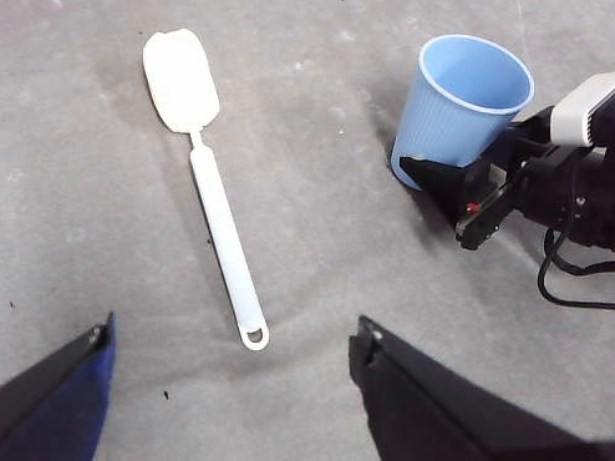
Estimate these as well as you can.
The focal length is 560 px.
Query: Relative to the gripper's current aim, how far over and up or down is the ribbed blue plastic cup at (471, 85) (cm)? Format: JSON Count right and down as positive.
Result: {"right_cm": 18.5, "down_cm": -1.7}
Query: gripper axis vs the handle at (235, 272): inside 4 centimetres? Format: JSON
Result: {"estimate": false}
